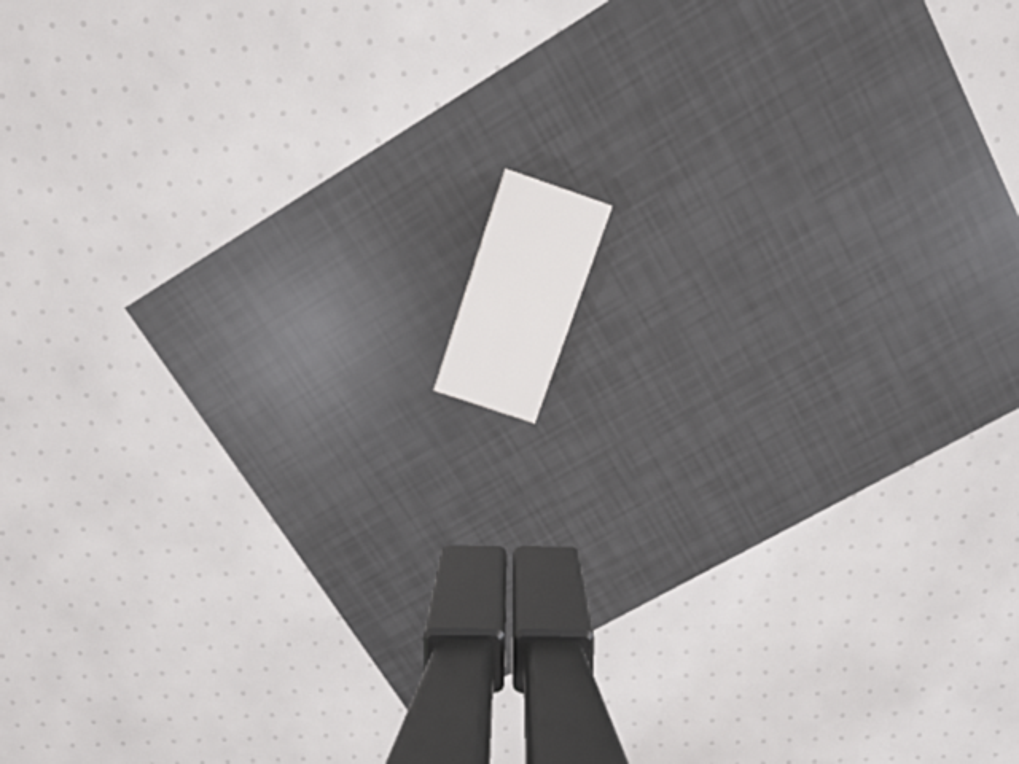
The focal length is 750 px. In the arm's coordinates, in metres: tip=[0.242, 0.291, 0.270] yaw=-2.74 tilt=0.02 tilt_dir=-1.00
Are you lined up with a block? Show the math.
Block: at (521, 295)
Where the gripper would land: (513, 316)
Error right in the picture ≈ 0.003 m
Error up in the picture ≈ 0.011 m
Picture right, in the arm's axes = (cos(yaw), sin(yaw)) = (cos(-2.74), sin(-2.74)) = (-0.920, -0.391)
Picture up, in the arm's axes = (-sin(yaw), cos(yaw)) = (0.391, -0.920)
Move = error right × picture right + error up × picture up = 0.003 × (-0.920, -0.391) + 0.011 × (0.391, -0.920) = (0.002, -0.011) m
Goal = tip + move = (0.242, 0.291) + (0.002, -0.011) = (0.244, 0.280) m
Length of the move = √(0.002² + (-0.011)²) = 0.011 m
Lined up (within 0.02 m)? 0.011 < 0.02, so yes
